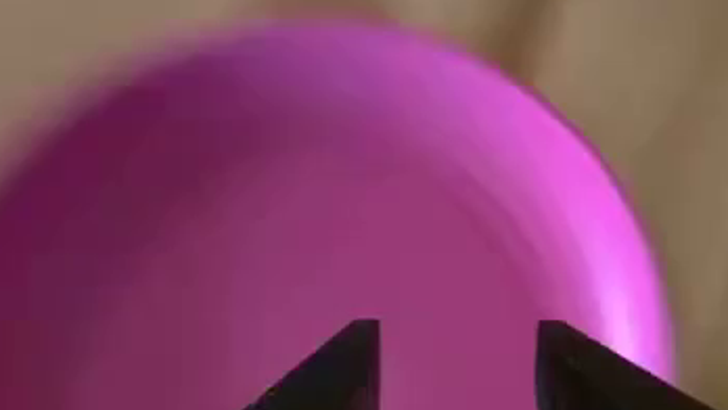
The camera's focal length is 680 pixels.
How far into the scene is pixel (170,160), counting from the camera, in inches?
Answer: 7.0in
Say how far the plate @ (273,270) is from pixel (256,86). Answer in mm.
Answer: 51mm
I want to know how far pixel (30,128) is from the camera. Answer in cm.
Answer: 18.1cm
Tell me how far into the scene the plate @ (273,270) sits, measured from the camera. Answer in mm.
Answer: 191mm
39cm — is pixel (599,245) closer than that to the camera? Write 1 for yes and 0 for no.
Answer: 1
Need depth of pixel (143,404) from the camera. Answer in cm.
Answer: 18.7cm
